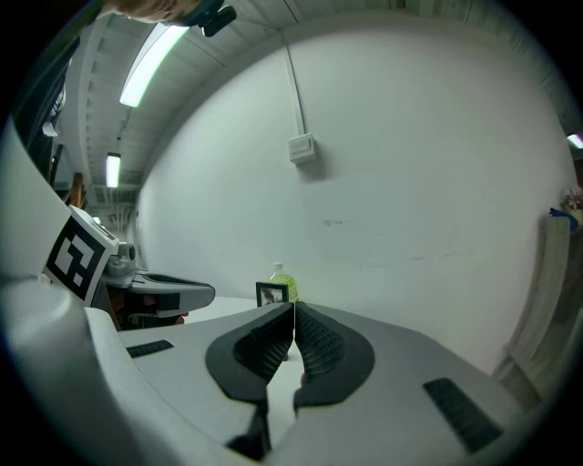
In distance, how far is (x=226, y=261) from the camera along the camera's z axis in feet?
2.235

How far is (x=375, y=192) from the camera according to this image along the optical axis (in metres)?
0.377

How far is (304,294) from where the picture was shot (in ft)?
1.638

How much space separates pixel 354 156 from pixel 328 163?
9.0 centimetres

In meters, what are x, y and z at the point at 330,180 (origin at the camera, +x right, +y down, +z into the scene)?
(0.116, -0.175, 0.433)

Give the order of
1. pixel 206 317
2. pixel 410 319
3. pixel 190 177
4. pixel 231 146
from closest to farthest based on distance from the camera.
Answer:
pixel 410 319 → pixel 206 317 → pixel 231 146 → pixel 190 177

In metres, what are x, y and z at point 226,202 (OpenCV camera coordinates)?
(-0.348, -0.157, 0.648)

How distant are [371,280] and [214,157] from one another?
38.36 inches

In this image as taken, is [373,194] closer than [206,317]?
Yes

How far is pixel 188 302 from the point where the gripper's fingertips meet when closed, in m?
0.110

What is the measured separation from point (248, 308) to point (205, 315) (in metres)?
0.187

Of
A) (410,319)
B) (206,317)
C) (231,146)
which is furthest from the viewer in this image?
(231,146)

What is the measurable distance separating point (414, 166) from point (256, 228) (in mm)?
615

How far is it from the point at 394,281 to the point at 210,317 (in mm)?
685

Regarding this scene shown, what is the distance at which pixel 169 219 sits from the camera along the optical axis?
1.033 m

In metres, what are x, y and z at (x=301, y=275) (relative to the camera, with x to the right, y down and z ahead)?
(0.023, 0.157, 0.502)

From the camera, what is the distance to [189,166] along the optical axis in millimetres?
821

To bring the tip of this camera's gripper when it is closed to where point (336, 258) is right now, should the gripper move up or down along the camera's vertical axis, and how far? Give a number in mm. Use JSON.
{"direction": "down", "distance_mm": 29}

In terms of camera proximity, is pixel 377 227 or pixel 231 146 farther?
pixel 231 146

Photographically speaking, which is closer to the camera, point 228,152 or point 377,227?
point 377,227

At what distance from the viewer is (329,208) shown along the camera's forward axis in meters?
0.444

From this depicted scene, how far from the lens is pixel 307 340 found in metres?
0.082

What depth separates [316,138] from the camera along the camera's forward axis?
1.428 ft

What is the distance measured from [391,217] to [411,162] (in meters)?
0.186

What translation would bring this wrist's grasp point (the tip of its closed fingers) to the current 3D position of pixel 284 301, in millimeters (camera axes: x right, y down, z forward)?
(-24, 149, 275)

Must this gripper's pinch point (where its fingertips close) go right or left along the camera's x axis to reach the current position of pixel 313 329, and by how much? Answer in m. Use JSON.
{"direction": "right", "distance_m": 0.019}

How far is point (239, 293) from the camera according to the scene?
2.160 ft
